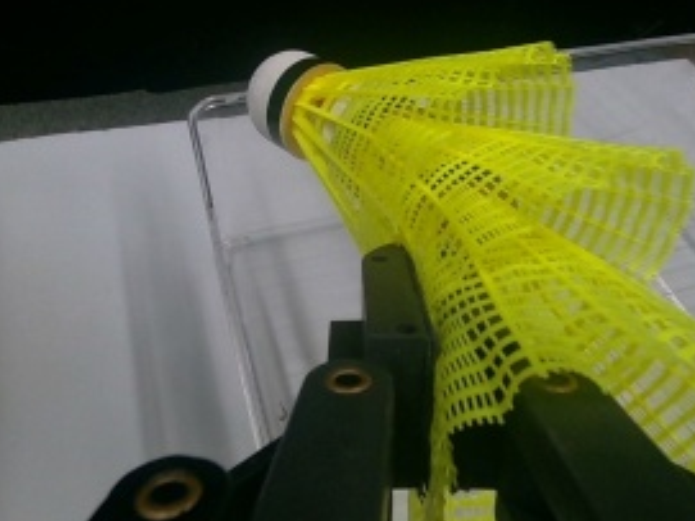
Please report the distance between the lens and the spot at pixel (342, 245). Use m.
0.252 m
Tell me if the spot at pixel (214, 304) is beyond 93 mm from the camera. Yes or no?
Yes
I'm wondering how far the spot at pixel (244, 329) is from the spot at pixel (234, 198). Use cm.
6.9 cm
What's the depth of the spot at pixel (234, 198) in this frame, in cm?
26.2 cm
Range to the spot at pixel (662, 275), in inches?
10.0 in
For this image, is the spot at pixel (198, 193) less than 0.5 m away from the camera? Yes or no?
Yes
